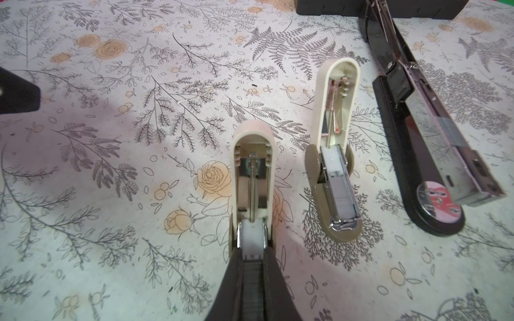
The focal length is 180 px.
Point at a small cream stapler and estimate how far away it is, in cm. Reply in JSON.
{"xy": [327, 154], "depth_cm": 13.2}
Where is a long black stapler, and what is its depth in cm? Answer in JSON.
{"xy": [443, 175], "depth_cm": 12.2}
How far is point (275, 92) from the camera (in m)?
0.20
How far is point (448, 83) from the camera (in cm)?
20.8
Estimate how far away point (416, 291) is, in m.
0.11
